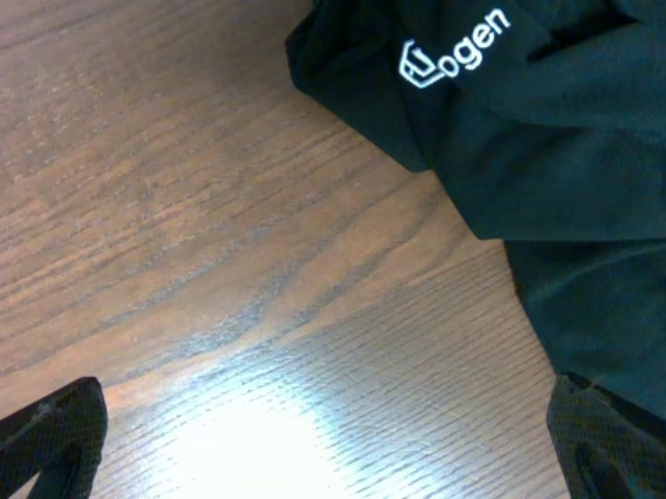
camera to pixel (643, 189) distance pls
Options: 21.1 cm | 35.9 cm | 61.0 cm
21.1 cm
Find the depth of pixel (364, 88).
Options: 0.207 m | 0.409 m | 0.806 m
0.207 m
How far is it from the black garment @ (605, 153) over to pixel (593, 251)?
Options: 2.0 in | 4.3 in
2.0 in
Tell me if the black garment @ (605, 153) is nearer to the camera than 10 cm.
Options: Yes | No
No
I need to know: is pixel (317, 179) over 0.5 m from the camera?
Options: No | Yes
No
